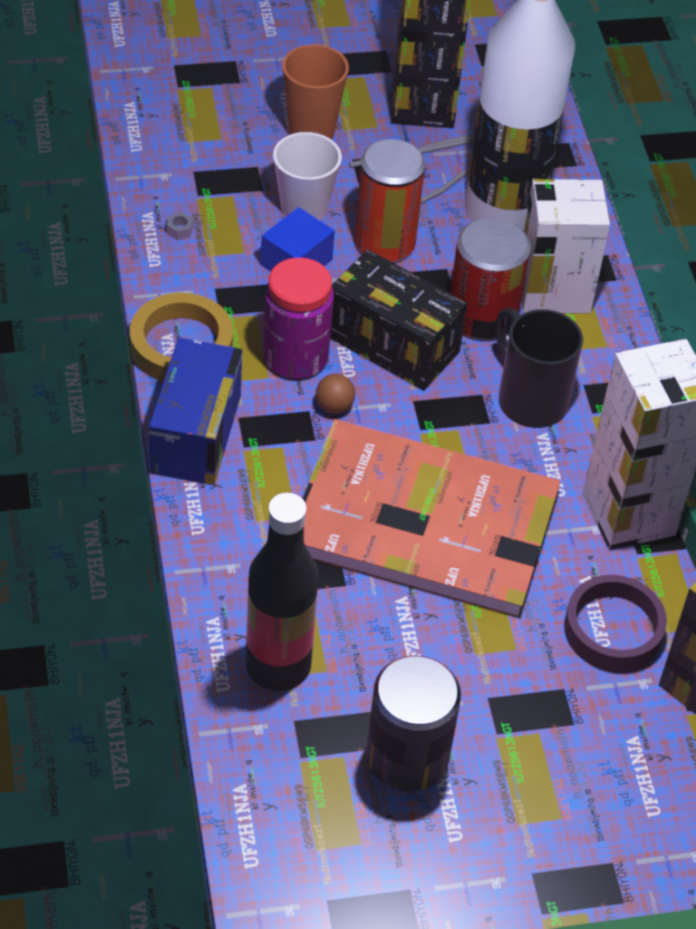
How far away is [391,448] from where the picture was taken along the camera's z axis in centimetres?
203.8

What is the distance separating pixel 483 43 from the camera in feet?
8.064

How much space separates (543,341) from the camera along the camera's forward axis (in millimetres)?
2094

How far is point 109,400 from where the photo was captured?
10.498 feet

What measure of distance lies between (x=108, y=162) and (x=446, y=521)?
60.8cm

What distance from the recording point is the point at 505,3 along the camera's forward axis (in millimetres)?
2506

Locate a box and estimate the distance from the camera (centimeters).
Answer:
[397,319], 207.0 centimeters

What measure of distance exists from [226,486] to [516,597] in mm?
304

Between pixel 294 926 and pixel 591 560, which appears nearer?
pixel 294 926

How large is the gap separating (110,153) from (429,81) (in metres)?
0.360

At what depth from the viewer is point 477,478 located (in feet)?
6.631

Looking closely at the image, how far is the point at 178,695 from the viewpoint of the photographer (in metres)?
1.882

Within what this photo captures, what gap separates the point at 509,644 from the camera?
1.927m

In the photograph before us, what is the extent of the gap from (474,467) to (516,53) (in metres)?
0.415

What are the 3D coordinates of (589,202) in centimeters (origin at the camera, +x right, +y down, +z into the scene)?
(24.3, -26.4, 211.0)

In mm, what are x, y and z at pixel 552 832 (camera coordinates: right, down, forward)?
(176, 317, 1807)

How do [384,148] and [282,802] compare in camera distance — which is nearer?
[282,802]

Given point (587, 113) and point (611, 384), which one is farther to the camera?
point (587, 113)
